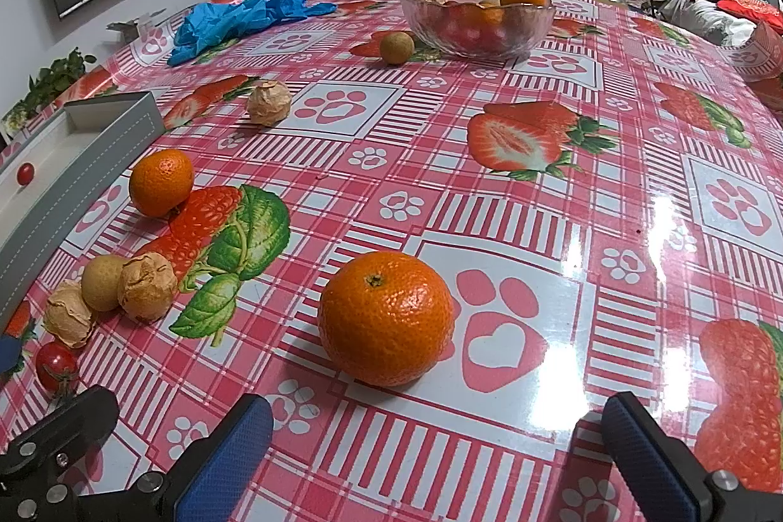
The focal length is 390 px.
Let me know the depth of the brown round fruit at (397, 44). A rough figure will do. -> I'd say 24 centimeters.
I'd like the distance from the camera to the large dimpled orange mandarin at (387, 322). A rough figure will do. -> About 10 centimeters.
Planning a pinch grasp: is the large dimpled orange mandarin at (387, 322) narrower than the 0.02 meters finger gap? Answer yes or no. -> no
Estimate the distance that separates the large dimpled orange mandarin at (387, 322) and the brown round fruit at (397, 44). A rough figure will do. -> The distance is about 23 centimeters.
